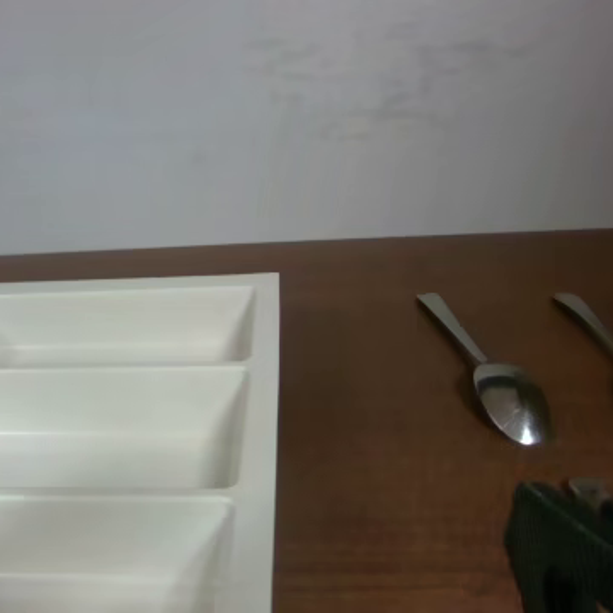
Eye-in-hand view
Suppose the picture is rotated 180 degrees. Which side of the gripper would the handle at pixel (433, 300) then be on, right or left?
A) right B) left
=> B)
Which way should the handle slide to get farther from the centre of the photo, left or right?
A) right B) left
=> A)
